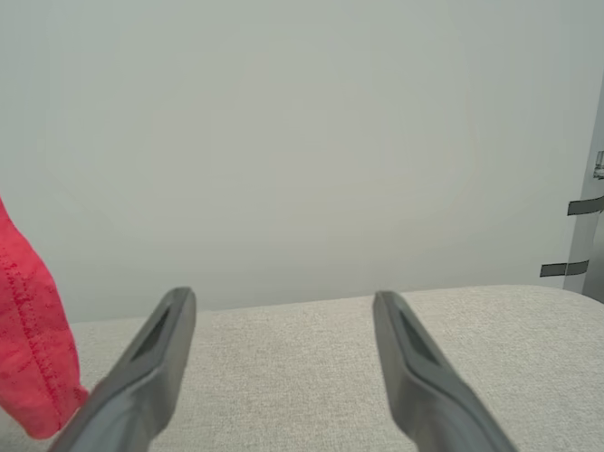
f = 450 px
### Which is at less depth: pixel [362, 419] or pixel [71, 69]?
pixel [362, 419]

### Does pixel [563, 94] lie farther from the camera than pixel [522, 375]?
yep

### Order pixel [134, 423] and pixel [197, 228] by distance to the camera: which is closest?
pixel [134, 423]

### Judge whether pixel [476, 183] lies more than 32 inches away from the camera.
nope

